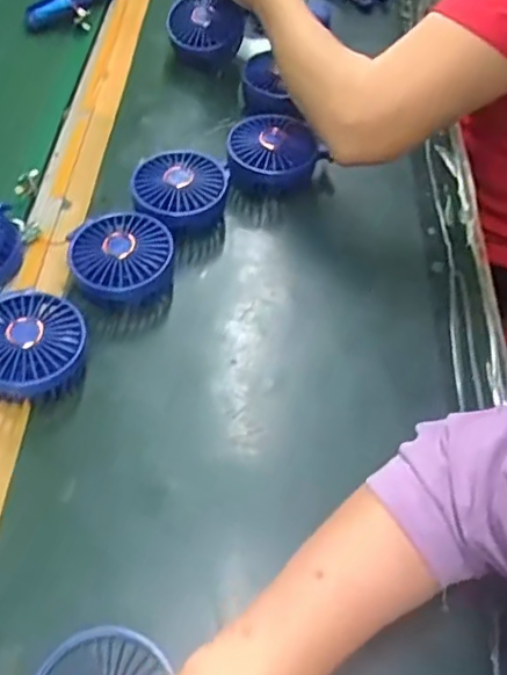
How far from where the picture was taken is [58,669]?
402 millimetres

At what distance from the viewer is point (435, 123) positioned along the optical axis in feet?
1.793

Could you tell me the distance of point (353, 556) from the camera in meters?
0.377

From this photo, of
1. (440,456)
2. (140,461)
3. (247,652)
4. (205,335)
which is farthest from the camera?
(205,335)

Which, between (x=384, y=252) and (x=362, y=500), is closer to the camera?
(x=362, y=500)

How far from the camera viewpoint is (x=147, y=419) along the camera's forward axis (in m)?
0.516

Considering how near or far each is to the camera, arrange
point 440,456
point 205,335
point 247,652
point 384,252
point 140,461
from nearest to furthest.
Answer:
point 247,652 → point 440,456 → point 140,461 → point 205,335 → point 384,252

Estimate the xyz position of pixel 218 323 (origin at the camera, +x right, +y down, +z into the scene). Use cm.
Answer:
(-3.0, -1.2, 56.6)

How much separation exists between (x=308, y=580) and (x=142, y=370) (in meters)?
0.232

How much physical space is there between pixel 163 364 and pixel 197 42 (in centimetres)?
40.3

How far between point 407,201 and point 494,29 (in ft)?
0.597

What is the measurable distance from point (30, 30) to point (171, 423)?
0.588 meters

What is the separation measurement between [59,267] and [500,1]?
40.7cm

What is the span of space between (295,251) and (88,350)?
0.674 ft

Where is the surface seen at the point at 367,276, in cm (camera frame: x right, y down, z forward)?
(10.2, -5.5, 59.8)

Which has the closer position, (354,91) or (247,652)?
(247,652)

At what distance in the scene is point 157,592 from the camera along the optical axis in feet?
1.485

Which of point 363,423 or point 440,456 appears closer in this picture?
point 440,456

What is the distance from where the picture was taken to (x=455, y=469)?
0.381m

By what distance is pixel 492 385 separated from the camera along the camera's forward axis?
20.99 inches

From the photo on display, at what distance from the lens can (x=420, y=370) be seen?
0.543 metres

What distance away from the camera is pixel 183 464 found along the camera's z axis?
1.641 ft

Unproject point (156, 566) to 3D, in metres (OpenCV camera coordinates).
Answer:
(-0.067, 0.158, 0.461)
